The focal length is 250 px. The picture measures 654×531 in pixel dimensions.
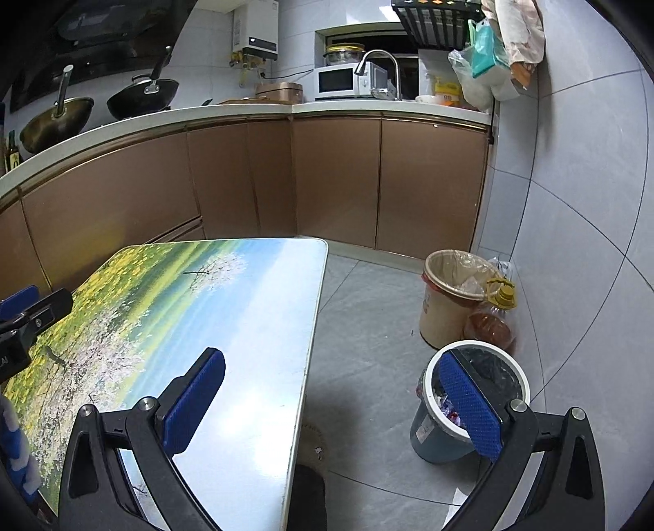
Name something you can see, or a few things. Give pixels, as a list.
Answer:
- white-rimmed bin [435, 430]

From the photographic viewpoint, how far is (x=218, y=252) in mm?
461

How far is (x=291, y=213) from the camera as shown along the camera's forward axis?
1.289m

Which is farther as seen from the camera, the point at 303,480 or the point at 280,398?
the point at 303,480

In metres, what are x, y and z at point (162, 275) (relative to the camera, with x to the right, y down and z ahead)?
(-0.321, -0.007, 0.402)

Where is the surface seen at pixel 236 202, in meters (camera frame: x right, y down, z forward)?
(-0.380, -0.304, 0.923)

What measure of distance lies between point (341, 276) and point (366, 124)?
0.715m

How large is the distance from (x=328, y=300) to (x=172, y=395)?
0.997 m

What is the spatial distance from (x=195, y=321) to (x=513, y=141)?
96.5cm

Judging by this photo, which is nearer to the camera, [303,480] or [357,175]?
[303,480]

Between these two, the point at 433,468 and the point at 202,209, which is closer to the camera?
the point at 433,468

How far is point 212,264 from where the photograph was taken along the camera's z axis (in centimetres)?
42.5

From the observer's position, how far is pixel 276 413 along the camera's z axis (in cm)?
20.3

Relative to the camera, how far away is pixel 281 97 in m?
1.280

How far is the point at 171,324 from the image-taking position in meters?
0.297

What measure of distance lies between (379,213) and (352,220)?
147mm

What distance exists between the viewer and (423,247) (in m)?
1.120

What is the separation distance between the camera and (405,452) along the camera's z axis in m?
0.521
